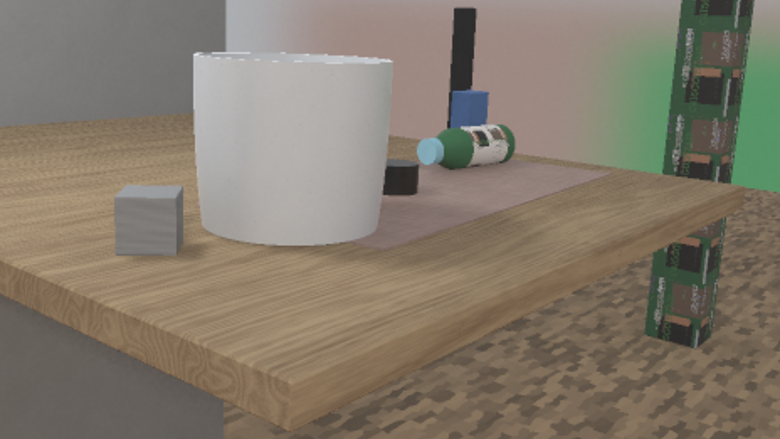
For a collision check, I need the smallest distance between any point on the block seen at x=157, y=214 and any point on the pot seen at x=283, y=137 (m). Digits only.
0.022
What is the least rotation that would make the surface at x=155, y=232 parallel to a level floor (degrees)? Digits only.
90
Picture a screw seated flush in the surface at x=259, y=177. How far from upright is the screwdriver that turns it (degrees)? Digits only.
86
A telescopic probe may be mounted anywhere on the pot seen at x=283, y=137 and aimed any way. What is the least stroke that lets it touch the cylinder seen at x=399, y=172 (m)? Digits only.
0.077
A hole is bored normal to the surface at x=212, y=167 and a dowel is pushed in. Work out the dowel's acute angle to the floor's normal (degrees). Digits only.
86
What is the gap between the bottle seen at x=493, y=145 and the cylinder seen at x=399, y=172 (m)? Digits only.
0.095
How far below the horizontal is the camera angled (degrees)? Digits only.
13
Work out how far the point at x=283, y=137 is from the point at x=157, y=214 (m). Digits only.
0.104
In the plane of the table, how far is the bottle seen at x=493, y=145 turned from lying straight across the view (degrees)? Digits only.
45
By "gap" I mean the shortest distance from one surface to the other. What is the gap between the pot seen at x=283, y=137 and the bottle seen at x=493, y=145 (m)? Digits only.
0.216
